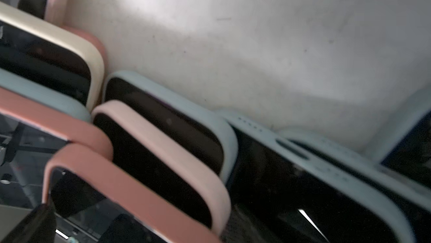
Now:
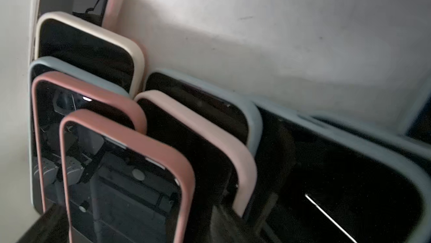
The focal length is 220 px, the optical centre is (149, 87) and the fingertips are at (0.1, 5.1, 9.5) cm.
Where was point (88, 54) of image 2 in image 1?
[29, 53]
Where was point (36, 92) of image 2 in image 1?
out of view
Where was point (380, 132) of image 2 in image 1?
[359, 163]
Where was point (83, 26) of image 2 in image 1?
[18, 20]
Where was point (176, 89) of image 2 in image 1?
[142, 98]
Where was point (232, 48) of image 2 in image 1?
[206, 53]
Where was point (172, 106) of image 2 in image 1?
[139, 129]
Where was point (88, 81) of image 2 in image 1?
[30, 98]
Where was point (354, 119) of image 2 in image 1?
[330, 141]
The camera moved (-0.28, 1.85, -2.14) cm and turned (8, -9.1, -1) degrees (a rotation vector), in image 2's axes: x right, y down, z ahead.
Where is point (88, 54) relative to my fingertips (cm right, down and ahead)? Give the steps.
Same point in image 1: (29, 53)
Lens distortion: small
With the camera's turn undone = (29, 53) rotated by (-8, 9.1, 1) degrees = (72, 84)
Parallax in y = 84 - 54 = 30 px
Pixels from centre = 84 - 87 = -3 px
Depth = (focal length × move down - pixels from centre × move ahead) / parallax = (220 × 1.85 - (-3) × (-2.14)) / 30 = (407 - 6.42) / 30 = 400.58 / 30 = 13.4 cm
Right of the camera = (x - centre x) × depth / focal length = (88 - 149) × 13.4 / 220 = -3.7 cm
Down from the camera = (y - centre y) × depth / focal length = (54 - 87) × 13.4 / 220 = -2.0 cm
Offset = (right, down, depth) - fingertips = (-3.7, -2.0, 13.4) - (0.1, 5.1, 9.5) = (-3.8, -7.1, 3.9) cm
Would the fingertips close on that exact spot? no
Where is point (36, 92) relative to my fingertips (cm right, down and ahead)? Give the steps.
Same point in image 1: out of view, so can't triangulate
Depth ≈ 12.5 cm
Right of the camera = (x - centre x) × depth / focal length = (36 - 149) × 12.5 / 220 = -6.4 cm
Down from the camera = (y - centre y) × depth / focal length = (92 - 87) × 12.5 / 220 = 0.3 cm
Offset = (right, down, depth) - fingertips = (-6.4, 0.3, 12.5) - (0.1, 5.1, 9.5) = (-6.5, -4.8, 3.0) cm
Would the fingertips close on that exact spot? no
